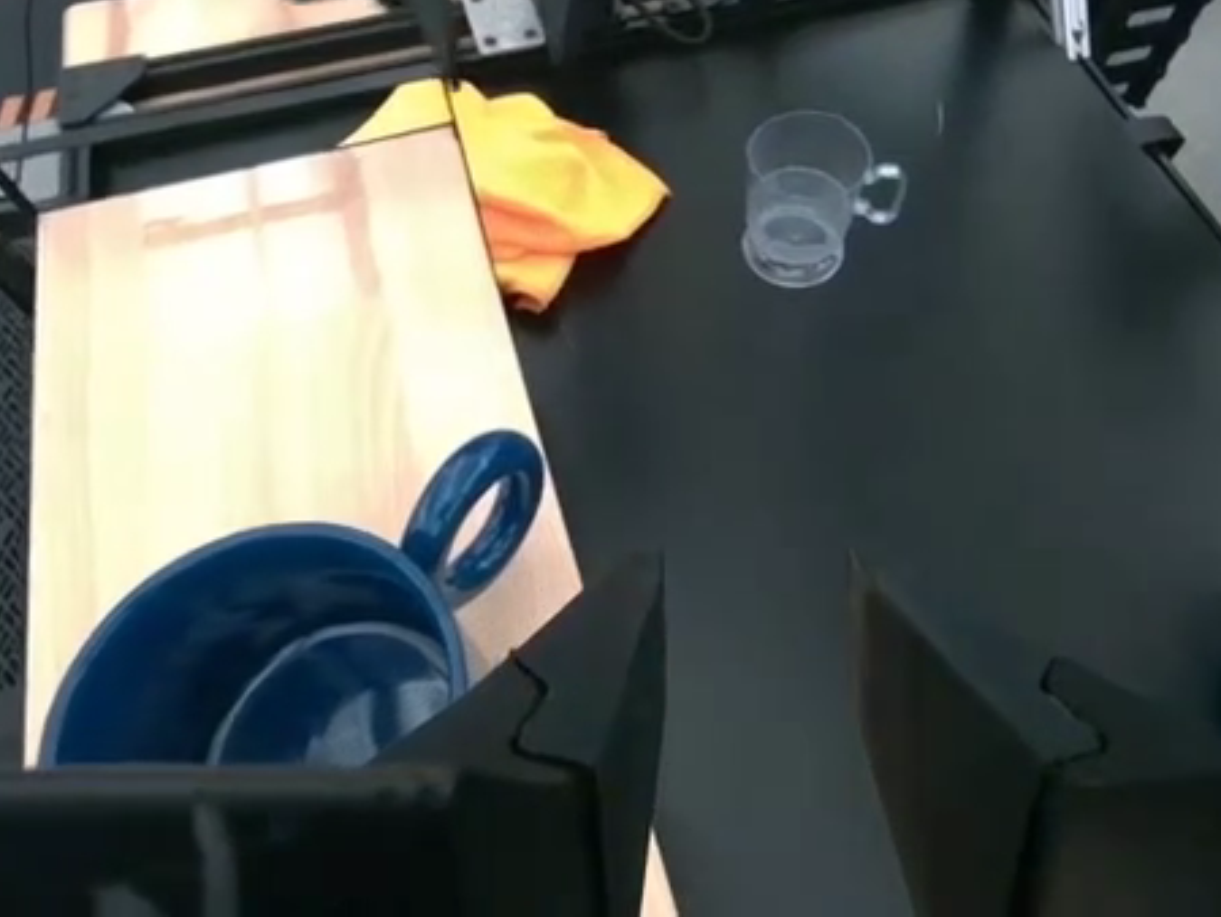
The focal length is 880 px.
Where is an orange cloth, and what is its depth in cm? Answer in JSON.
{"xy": [571, 196], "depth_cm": 57.9}
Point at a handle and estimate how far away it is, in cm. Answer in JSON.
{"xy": [497, 459], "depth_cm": 27.5}
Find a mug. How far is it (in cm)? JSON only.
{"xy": [275, 657], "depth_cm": 28.7}
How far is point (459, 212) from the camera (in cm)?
42.3
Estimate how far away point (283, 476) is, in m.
0.354
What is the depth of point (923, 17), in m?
0.718
